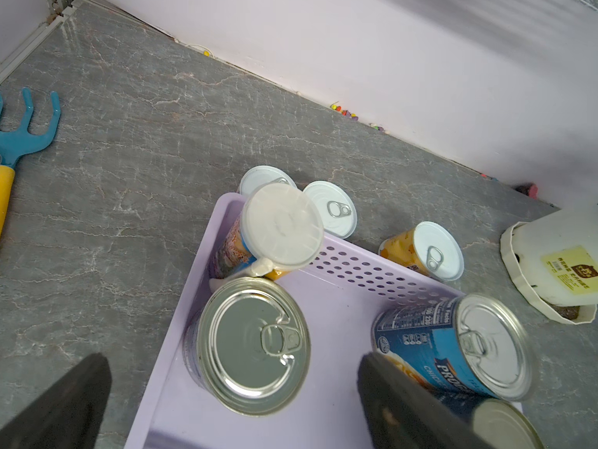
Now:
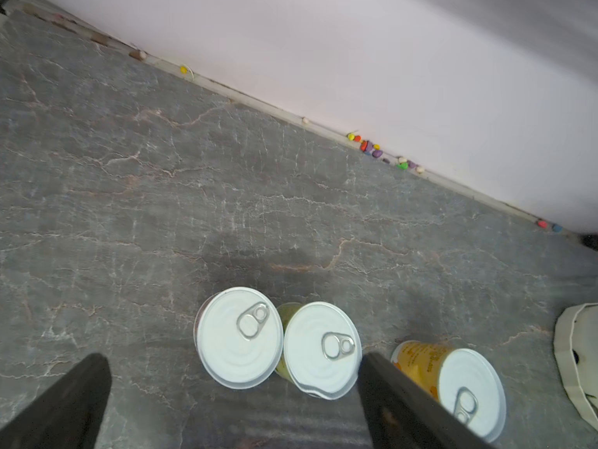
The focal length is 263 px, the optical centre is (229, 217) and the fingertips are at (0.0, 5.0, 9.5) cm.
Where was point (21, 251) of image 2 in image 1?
[95, 153]
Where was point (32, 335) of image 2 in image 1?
[106, 208]
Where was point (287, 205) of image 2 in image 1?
[290, 142]
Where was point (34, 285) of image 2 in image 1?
[106, 176]
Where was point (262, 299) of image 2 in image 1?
[283, 176]
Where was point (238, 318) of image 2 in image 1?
[267, 185]
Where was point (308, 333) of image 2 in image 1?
[317, 200]
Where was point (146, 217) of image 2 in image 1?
[187, 140]
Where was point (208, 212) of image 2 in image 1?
[233, 141]
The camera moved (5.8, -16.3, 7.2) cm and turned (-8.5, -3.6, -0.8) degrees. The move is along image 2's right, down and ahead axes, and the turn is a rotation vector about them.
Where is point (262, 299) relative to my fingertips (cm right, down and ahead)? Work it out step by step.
Match in image 1: (283, 176)
Lens distortion: small
Without the rotation = (283, 176) rotated by (8.5, 3.6, 0.8) degrees = (304, 135)
Parallax in y = 135 - 299 = -164 px
Pixels from centre = 135 - 217 = -82 px
Depth = (focal length * move down - pixels from centre * move ahead) / parallax = (263 * (-16.3) - (-82) * 7.2) / (-164) = (-4286.9 - (-590.4)) / (-164) = -3696.5 / (-164) = 22.5 cm
Right of the camera ≈ 2.8 cm
Down from the camera ≈ 6.6 cm
Offset = (right, down, depth) - fingertips = (2.8, 6.6, 22.5) - (0.0, 5.0, 9.5) = (2.8, 1.6, 13.0) cm
Between the fingers? no
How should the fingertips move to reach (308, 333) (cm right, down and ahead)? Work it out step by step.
Match in image 1: (317, 200)
Lens distortion: small
Without the rotation = (317, 200) rotated by (8.5, 3.6, 0.8) degrees = (338, 161)
Parallax in y = 161 - 333 = -172 px
Pixels from centre = 161 - 217 = -56 px
Depth = (focal length * move down - pixels from centre * move ahead) / parallax = (263 * (-16.3) - (-56) * 7.2) / (-172) = (-4286.9 - (-403.2)) / (-172) = -3883.7 / (-172) = 22.6 cm
Right of the camera ≈ 6.8 cm
Down from the camera ≈ 9.3 cm
Offset = (right, down, depth) - fingertips = (6.8, 9.3, 22.6) - (0.0, 5.0, 9.5) = (6.8, 4.3, 13.1) cm
Between the fingers? no
